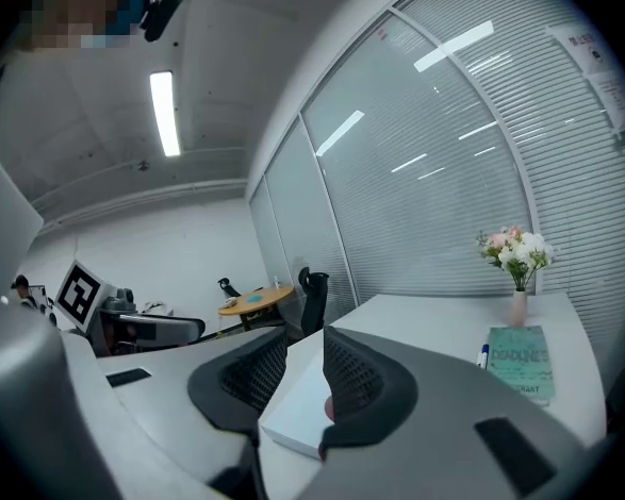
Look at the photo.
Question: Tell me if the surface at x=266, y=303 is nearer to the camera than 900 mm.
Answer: nope

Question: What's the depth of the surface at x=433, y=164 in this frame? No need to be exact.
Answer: 628 mm

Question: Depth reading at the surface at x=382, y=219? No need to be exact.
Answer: 945 mm

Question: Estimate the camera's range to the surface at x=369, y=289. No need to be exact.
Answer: 1147 mm

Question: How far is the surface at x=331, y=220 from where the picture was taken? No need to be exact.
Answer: 1309 mm

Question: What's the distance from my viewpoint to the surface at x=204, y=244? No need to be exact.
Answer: 2776 mm

